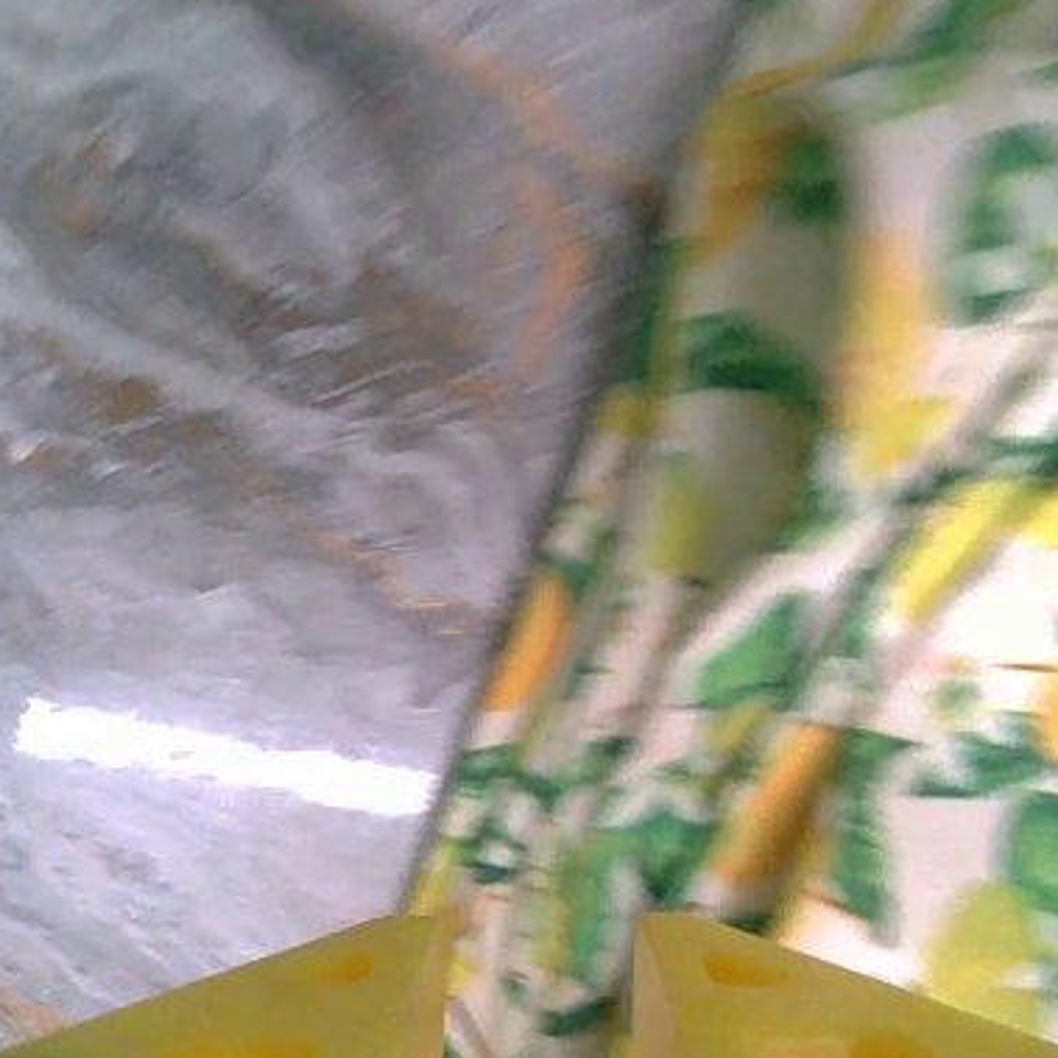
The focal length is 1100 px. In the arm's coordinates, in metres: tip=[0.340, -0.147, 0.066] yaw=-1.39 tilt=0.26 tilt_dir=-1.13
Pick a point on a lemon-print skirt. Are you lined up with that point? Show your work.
Lemon-print skirt: at (950, 646)
Where the gripper would land: (434, 692)
Gap right in the image ≈ 0.061 m
Gap up in the image ≈ 0.007 m
Image right, in the arm's axes = (cos(yaw), sin(yaw)) = (cos(-1.39), sin(-1.39)) = (0.180, -0.984)
Image up, in the arm's axes = (-sin(yaw), cos(yaw)) = (0.984, 0.180)
Move = gap right * image right + gap up * image up = 0.061 * (0.180, -0.984) + 0.007 * (0.984, 0.180) = (0.018, -0.059) m
Goal = tip + move = (0.340, -0.147) + (0.018, -0.059) = (0.358, -0.206) m
Length of the move = sqrt(0.018^2 + (-0.059)^2) = 0.062 m
Lined up (within 0.02 m)? 0.062 >= 0.02, so no
